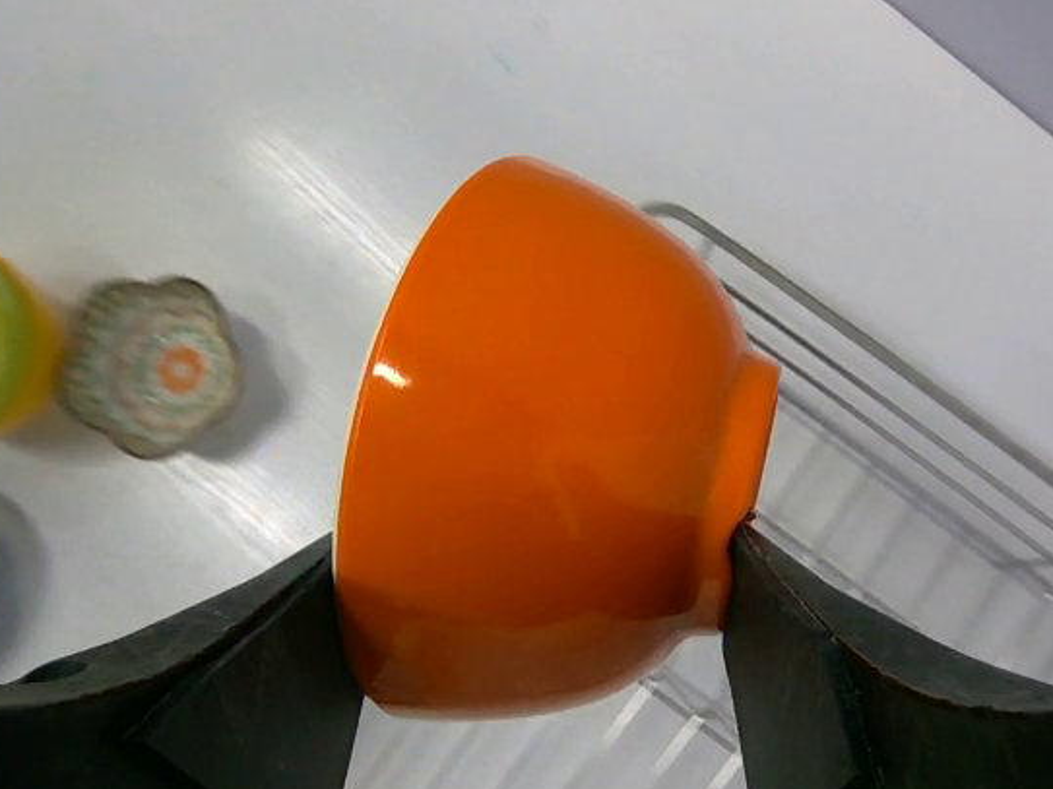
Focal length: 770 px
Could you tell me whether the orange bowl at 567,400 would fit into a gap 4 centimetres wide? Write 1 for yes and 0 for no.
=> 0
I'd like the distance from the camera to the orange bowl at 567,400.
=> 11.3 centimetres.
